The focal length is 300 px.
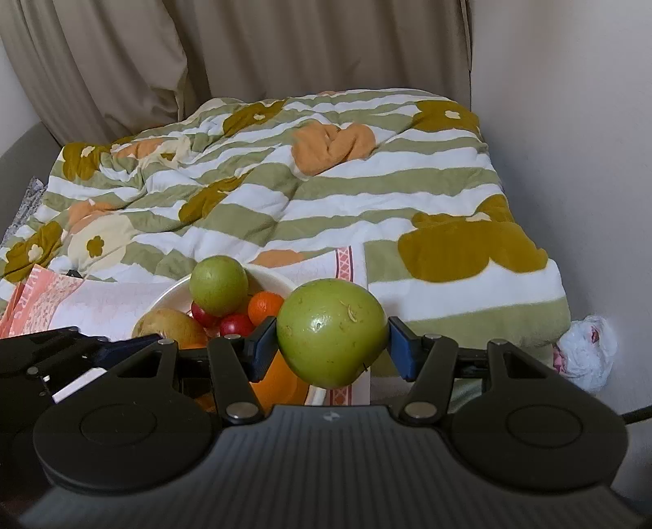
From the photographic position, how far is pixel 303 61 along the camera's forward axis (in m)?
1.073

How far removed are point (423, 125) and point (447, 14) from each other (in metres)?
0.552

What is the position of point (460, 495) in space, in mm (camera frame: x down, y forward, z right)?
(39, 33, 21)

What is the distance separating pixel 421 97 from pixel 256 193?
0.673m

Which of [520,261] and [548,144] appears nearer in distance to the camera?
[520,261]

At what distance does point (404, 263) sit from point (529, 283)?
18.3cm

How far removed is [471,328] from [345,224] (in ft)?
1.011

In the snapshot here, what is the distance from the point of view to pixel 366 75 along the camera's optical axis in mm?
1115

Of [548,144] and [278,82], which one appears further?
[278,82]

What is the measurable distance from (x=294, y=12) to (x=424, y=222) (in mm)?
990

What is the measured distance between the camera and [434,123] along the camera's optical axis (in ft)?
2.539

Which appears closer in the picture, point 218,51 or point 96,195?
point 96,195

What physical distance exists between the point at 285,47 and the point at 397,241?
1021 mm

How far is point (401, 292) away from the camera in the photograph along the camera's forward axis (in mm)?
412

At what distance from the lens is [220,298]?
23.9 centimetres

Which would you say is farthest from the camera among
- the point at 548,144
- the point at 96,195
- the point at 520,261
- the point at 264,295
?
the point at 96,195

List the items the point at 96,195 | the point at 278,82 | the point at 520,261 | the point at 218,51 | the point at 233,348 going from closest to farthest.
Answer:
the point at 233,348 → the point at 520,261 → the point at 96,195 → the point at 218,51 → the point at 278,82

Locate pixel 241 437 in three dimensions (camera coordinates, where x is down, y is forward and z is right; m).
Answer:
(0.035, 0.048, -0.017)

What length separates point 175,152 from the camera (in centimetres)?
92.6

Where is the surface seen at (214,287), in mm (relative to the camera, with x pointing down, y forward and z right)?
(30, 238, -95)

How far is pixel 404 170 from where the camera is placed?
66.3 centimetres

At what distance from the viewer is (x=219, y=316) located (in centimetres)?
25.0

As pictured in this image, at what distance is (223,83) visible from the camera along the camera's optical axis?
3.690 feet
